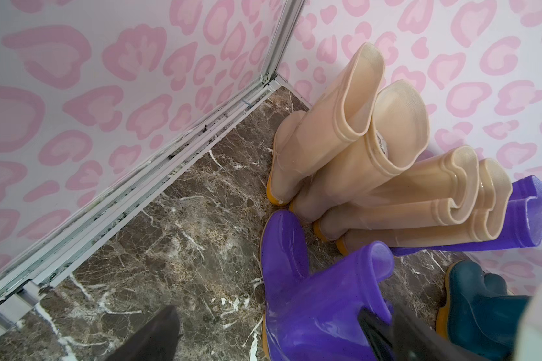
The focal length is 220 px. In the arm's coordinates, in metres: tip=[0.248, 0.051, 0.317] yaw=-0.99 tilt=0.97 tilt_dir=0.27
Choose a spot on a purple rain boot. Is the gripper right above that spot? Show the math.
Purple rain boot: at (315, 344)
Where the gripper would land: (206, 306)
Error right in the image ≈ 0.087 m
Error up in the image ≈ -0.030 m
Image right, in the arm's axes = (cos(yaw), sin(yaw)) = (cos(-0.99), sin(-0.99)) = (0.549, -0.836)
Image up, in the arm's axes = (-sin(yaw), cos(yaw)) = (0.836, 0.549)
Move = error right × image right + error up × image up = 0.087 × (0.549, -0.836) + (-0.030) × (0.836, 0.549) = (0.023, -0.089) m
Target = tip + move = (0.248, 0.051) + (0.023, -0.089) = (0.271, -0.038) m
Distance to move = √(0.023² + (-0.089)²) = 0.092 m
Lined up (within 0.02 m)? 0.092 ≥ 0.02, so no
